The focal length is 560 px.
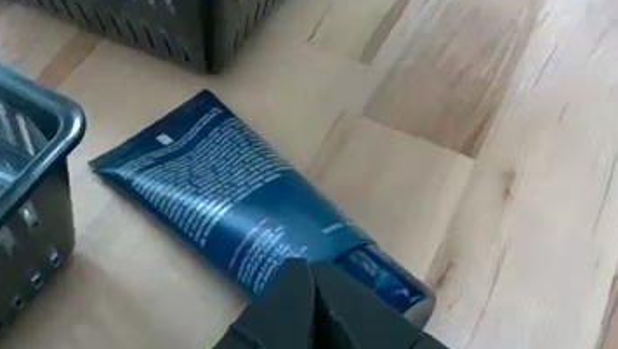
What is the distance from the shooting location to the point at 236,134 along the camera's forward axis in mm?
168

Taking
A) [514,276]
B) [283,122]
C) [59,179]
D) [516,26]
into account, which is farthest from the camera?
[516,26]

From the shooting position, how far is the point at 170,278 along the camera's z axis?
15.1 cm

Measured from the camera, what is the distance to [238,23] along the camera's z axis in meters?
0.174

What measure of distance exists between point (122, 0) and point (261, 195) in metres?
0.077

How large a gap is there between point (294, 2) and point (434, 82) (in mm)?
62

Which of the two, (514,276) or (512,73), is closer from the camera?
(514,276)

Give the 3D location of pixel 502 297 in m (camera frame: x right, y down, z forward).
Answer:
(0.051, 0.033, 0.152)

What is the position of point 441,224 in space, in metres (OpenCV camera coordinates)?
(0.037, 0.014, 0.163)

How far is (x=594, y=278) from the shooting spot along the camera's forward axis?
15.6 centimetres

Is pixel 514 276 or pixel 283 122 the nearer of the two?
pixel 514 276

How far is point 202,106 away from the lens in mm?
180

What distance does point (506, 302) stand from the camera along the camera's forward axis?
0.151 m

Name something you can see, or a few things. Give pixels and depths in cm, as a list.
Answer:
- dark blue printed tube (249, 216): 14.2 cm

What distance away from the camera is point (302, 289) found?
9.0cm

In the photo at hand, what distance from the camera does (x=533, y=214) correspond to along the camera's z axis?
6.56 inches

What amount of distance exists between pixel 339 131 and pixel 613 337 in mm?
93
